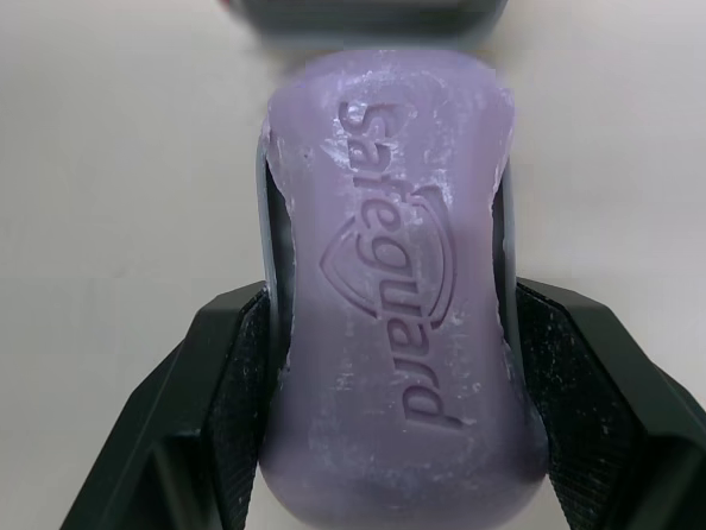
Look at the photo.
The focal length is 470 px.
**Question:** How far apart are the point at (x=342, y=459) and the point at (x=292, y=309) in real space, point to point?
**Answer:** 2.5 cm

**Question:** what's the real distance the point at (x=279, y=292) to the point at (x=514, y=387)
**Answer:** 4.5 cm

**Question:** Tell me how far it is between the point at (x=498, y=383) and the point at (x=335, y=234).
**Answer:** 3.5 cm

**Question:** Estimate depth: the point at (x=342, y=459).
**Answer:** 7.1 cm

**Question:** From where this photo was taken, how far away is the point at (x=292, y=309)?
**Answer:** 8.0 cm

**Question:** What depth does the camera see the point at (x=279, y=386) at?
**Answer:** 7.9 cm

